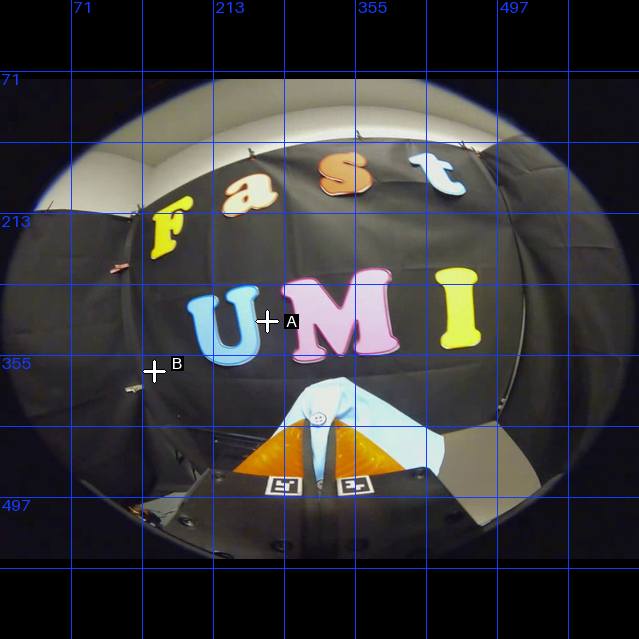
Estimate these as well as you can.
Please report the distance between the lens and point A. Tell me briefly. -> Maybe 72.5 cm.
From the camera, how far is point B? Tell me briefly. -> It's 84.4 cm away.
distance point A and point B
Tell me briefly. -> Close to 72.8 cm.
